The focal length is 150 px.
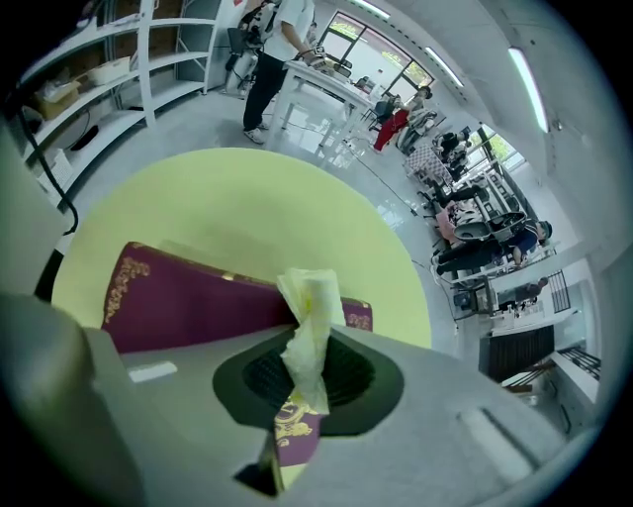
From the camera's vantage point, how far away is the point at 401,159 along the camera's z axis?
118.60 inches

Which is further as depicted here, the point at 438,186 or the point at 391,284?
the point at 438,186

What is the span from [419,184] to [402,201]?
5.313 ft

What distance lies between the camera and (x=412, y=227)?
1.897 m

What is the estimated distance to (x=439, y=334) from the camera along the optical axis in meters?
1.429

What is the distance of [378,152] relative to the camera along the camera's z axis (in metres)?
2.467

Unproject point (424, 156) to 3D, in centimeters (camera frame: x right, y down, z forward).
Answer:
(220.4, -185.5, 229.9)

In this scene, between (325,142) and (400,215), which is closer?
(325,142)

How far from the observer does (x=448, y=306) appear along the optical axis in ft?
5.636

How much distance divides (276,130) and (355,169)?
3.536ft

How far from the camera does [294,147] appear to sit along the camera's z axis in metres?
1.399

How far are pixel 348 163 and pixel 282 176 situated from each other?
1894 millimetres

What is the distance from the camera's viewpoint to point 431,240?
6.812 feet

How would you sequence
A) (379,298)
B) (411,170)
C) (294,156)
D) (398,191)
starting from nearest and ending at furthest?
(379,298) → (294,156) → (398,191) → (411,170)

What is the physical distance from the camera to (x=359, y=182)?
1.676 metres

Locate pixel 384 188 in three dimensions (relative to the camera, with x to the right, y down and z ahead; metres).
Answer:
(0.985, -0.864, 1.921)

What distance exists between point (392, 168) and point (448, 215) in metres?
1.308
